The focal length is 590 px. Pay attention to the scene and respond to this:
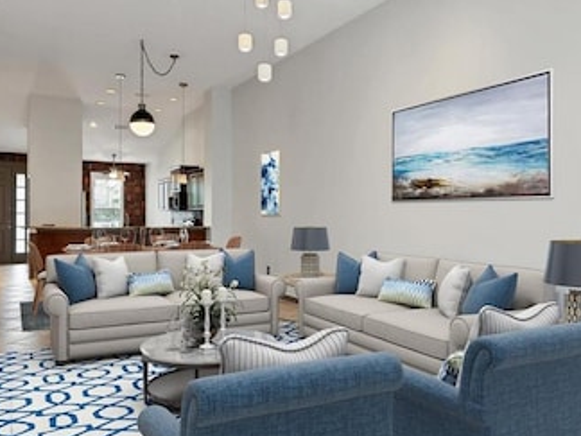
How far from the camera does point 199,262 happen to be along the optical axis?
5.74m

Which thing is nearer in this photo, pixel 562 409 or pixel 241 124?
pixel 562 409

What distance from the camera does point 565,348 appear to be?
224cm

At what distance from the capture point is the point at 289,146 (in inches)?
308

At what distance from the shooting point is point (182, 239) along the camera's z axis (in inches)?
403

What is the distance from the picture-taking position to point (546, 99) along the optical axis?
14.3 feet

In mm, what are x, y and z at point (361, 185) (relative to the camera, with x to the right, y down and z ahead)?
(769, -348, 6407)

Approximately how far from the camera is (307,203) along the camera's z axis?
7423mm

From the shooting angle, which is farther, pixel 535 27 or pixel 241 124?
pixel 241 124

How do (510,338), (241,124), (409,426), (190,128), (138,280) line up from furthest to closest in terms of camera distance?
(190,128)
(241,124)
(138,280)
(409,426)
(510,338)

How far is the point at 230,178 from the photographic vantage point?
967 cm

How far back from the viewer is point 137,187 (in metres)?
18.0

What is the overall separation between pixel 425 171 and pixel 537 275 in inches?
65.1

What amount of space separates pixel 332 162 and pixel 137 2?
2701mm

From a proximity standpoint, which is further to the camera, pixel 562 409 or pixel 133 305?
pixel 133 305

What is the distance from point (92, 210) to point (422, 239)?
1408cm

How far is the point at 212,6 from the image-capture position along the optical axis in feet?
19.4

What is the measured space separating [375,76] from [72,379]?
4.07 m

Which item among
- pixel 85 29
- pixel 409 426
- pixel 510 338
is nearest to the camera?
pixel 510 338

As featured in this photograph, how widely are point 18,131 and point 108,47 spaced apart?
6935 mm

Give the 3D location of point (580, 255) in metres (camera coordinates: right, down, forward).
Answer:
(1.60, 0.21, 3.25)

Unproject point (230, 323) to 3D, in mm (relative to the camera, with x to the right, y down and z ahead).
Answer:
(-509, 901, 5027)

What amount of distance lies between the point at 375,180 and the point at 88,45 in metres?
3.85
